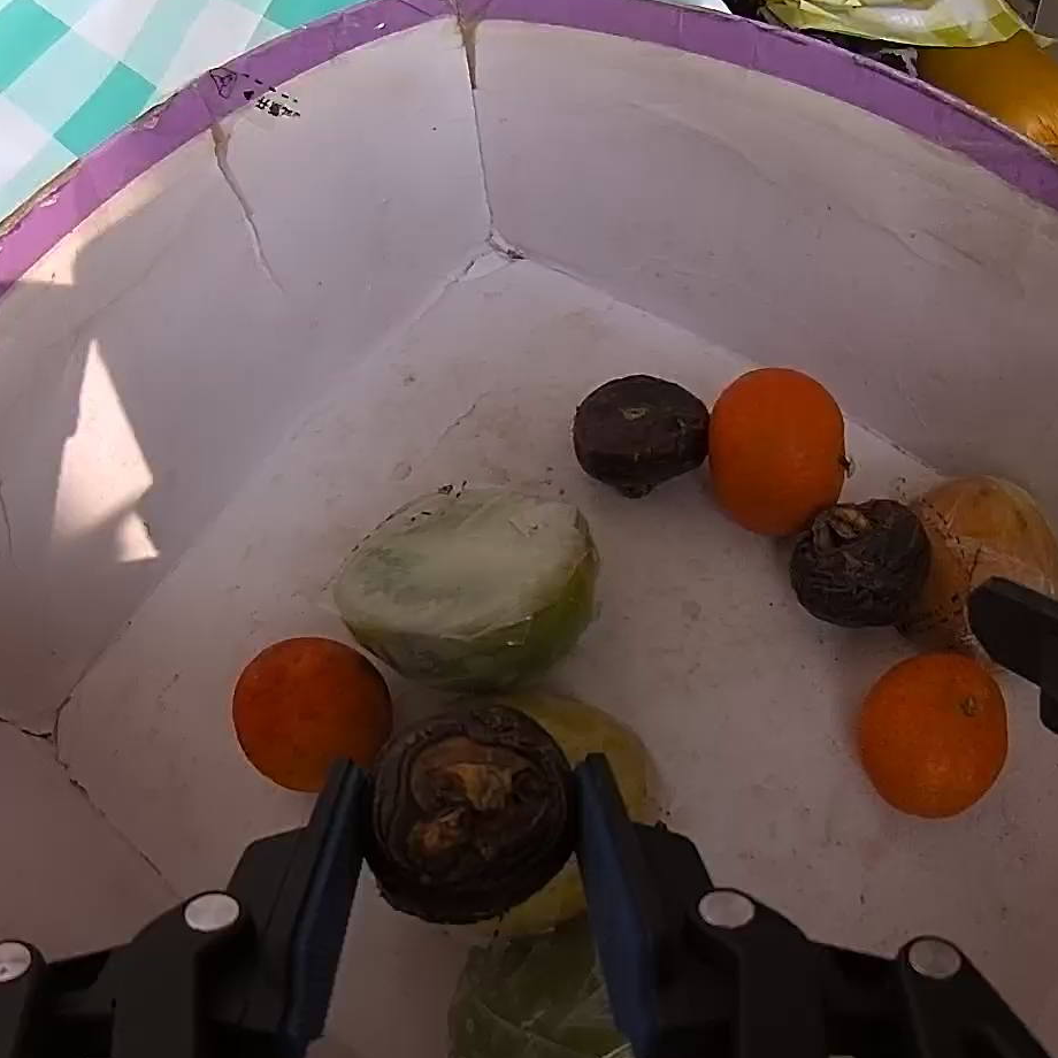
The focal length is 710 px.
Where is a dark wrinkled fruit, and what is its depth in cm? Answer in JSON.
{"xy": [468, 827], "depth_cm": 10.4}
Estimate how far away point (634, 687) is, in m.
0.179
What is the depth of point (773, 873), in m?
0.155
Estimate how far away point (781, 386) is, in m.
0.165
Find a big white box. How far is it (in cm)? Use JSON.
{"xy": [359, 251], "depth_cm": 20.6}
